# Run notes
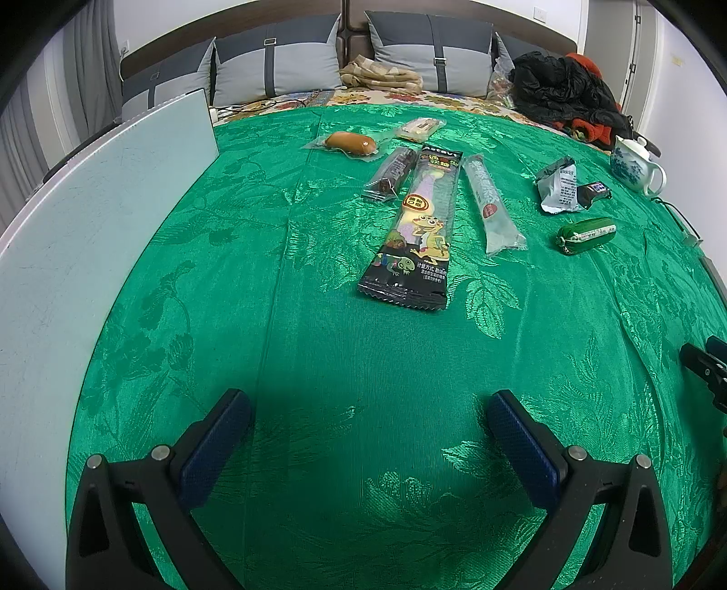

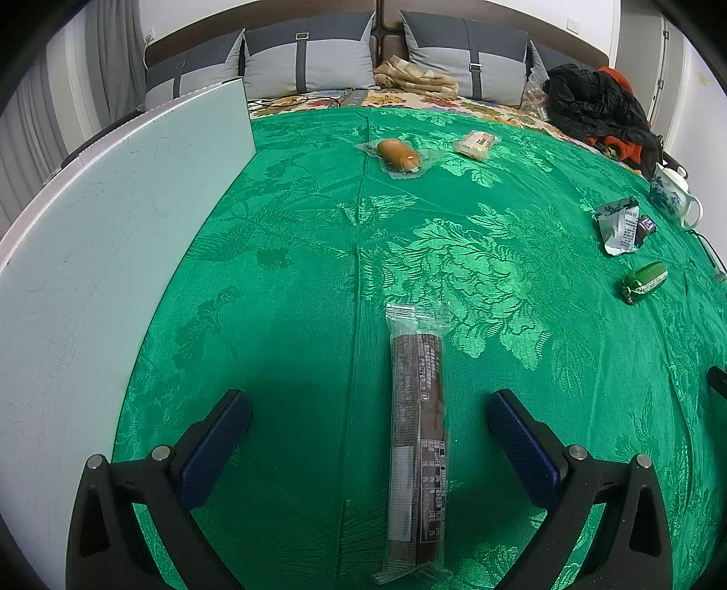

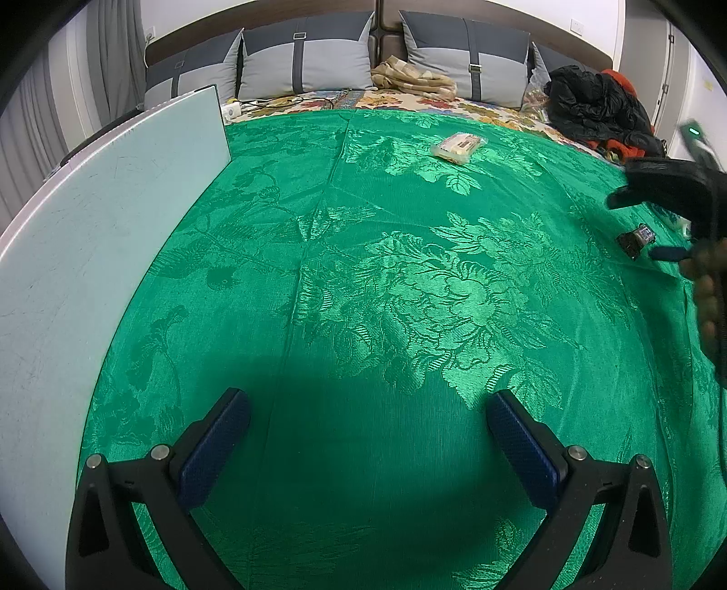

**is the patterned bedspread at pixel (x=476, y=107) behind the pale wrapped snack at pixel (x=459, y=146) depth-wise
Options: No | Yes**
Yes

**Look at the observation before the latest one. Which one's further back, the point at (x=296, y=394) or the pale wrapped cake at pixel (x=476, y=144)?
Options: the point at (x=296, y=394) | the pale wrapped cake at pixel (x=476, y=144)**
the pale wrapped cake at pixel (x=476, y=144)

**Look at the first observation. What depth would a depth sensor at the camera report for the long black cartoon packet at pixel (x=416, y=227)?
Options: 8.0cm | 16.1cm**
16.1cm

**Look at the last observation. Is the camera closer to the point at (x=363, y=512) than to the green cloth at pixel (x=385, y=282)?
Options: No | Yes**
Yes

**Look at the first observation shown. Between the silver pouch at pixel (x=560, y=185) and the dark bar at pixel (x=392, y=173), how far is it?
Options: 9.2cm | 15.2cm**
15.2cm

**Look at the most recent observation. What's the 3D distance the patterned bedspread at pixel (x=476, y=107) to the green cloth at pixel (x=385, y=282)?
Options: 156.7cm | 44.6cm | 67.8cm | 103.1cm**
103.1cm

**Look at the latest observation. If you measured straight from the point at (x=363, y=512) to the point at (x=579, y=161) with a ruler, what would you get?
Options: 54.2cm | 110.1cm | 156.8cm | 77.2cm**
54.2cm

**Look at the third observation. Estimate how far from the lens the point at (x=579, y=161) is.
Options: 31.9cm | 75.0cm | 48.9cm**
31.9cm

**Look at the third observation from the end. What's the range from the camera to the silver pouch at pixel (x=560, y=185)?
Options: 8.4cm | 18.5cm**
18.5cm

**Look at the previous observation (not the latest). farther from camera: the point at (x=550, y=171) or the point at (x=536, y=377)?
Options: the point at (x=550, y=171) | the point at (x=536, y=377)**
the point at (x=550, y=171)

